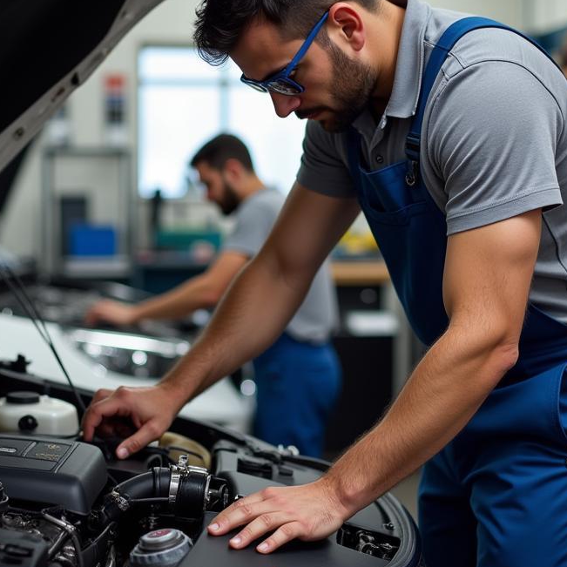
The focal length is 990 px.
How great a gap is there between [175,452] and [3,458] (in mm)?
381

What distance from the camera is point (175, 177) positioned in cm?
847

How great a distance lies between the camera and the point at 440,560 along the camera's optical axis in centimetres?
175

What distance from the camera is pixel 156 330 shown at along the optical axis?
378 centimetres

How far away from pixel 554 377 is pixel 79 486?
2.37 feet

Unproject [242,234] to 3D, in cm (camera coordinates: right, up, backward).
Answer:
(-14, 17, -348)

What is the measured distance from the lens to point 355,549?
4.48 ft

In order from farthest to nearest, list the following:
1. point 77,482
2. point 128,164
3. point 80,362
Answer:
point 128,164, point 80,362, point 77,482

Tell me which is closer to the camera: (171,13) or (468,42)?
(468,42)

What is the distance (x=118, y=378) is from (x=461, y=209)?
2.04 metres

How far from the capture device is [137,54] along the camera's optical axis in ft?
26.9

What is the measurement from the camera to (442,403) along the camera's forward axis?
51.3 inches

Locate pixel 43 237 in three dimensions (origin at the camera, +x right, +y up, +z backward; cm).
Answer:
(-193, 37, -794)

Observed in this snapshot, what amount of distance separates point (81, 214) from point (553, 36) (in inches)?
157

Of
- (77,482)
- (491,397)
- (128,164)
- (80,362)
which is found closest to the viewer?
(77,482)

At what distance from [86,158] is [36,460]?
23.5ft

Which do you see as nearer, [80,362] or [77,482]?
[77,482]

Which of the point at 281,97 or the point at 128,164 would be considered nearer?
the point at 281,97

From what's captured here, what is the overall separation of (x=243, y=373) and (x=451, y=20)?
2636 mm

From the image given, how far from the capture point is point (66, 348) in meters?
3.20

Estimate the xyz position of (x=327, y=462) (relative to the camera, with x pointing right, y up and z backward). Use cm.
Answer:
(7, -30, -167)

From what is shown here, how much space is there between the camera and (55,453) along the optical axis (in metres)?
1.39

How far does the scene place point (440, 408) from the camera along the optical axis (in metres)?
1.30
